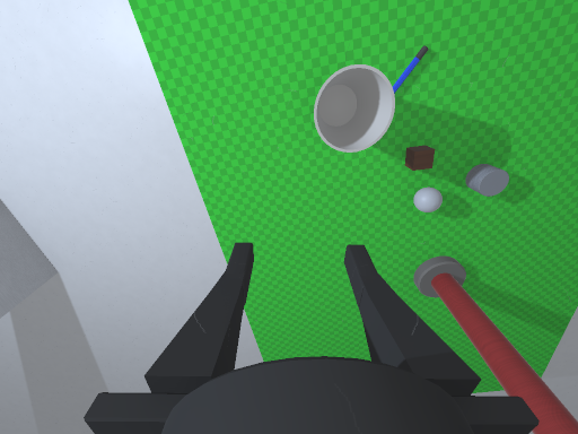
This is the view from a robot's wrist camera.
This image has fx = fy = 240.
measured distance the ball at pixel (428, 199) to the cup at pixel (353, 107) (mm)	177
deeper of the ball at pixel (428, 199) and the pencil at pixel (410, 68)	ball
real distance the pencil at pixel (410, 68) to the cube at pixel (419, 157) (mm)	116
the cup at pixel (353, 107) camera distance (mm)	340
pixel (75, 218) depth from viewpoint (mm)	1434
distance from camera to the cube at pixel (419, 157) (mm)	348
